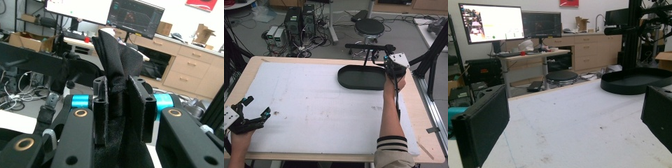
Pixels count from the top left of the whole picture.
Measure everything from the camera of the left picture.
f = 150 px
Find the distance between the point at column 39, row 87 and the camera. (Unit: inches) Estimated at 59.9 in.
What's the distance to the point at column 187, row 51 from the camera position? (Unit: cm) The depth is 229.0 cm.
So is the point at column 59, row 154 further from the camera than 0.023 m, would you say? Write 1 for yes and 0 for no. 1
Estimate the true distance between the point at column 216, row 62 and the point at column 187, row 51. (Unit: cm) I get 47.5 cm.
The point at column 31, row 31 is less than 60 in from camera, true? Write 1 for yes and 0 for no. 0
